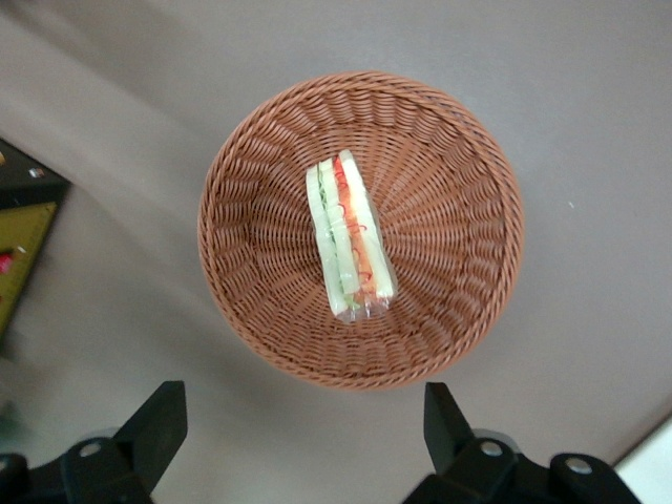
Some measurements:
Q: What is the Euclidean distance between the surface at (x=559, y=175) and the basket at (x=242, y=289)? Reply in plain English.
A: Best guess: 0.329 m.
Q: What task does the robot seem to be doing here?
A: Picking or placing wrapped food
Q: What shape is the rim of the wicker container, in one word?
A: Round
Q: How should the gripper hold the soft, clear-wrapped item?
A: Gently, without squeezing it
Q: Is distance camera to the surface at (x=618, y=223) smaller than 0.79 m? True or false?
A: true
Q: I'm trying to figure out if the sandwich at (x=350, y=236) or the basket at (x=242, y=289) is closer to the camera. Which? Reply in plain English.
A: Closer: the sandwich
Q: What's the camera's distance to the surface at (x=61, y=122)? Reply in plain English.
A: Maybe 0.414 m.
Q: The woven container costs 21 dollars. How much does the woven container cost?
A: 21 dollars
